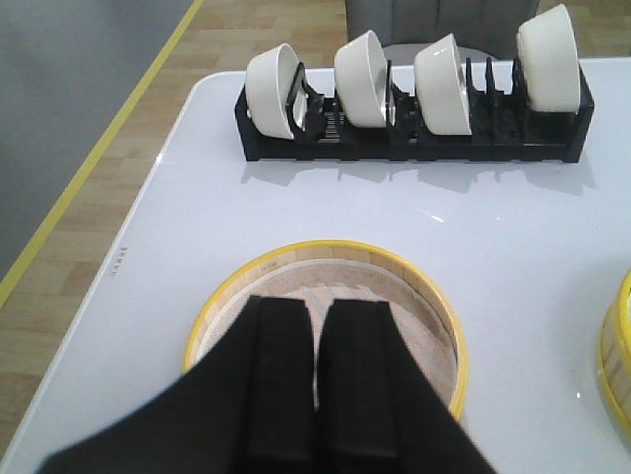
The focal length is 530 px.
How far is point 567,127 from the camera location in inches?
23.27

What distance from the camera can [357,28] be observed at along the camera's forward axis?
138.2 cm

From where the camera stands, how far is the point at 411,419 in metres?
0.079

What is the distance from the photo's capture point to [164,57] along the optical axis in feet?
8.212

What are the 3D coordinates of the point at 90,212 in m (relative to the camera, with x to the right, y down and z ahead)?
(-0.773, -0.086, 1.826)

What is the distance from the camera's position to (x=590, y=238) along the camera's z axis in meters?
0.533

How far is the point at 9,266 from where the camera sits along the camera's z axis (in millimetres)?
1666

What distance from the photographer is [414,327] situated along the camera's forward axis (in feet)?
1.513

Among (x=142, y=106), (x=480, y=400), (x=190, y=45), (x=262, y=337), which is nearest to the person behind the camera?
(x=262, y=337)

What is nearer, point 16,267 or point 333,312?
point 333,312

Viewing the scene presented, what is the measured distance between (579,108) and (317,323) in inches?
14.33

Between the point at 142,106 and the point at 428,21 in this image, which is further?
the point at 142,106

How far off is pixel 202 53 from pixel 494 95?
83.05 inches

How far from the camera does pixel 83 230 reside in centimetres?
176.9

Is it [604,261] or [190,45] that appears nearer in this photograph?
[604,261]

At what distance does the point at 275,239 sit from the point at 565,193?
1.050ft

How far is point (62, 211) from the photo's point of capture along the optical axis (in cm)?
184.2

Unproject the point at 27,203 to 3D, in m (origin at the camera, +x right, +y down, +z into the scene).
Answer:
(-0.942, -0.110, 1.747)

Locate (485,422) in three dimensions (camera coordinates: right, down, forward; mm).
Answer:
(134, 146, 424)

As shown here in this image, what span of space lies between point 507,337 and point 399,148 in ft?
0.860

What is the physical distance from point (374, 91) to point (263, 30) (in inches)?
86.48

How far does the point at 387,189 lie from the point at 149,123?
5.772 feet

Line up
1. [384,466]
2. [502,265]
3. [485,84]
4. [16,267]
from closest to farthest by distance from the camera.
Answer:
[384,466] < [502,265] < [485,84] < [16,267]
